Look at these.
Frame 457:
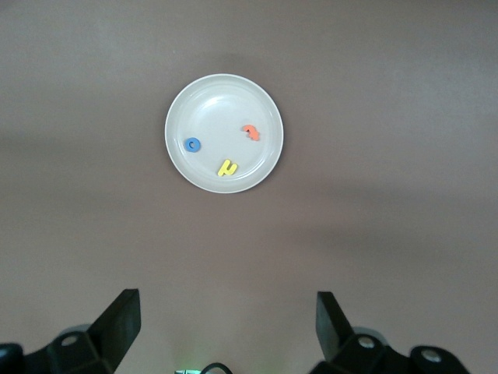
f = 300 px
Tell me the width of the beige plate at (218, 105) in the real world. Just about 7.9 inches.
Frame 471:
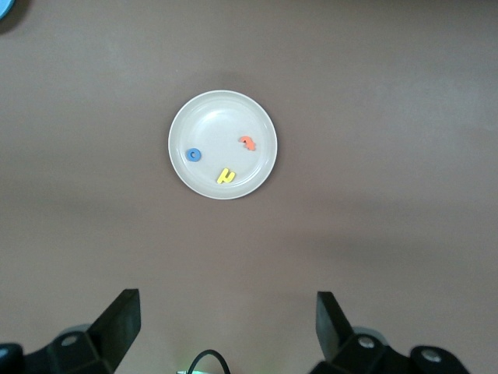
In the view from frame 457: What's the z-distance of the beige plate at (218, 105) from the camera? Maybe 20.2 inches.
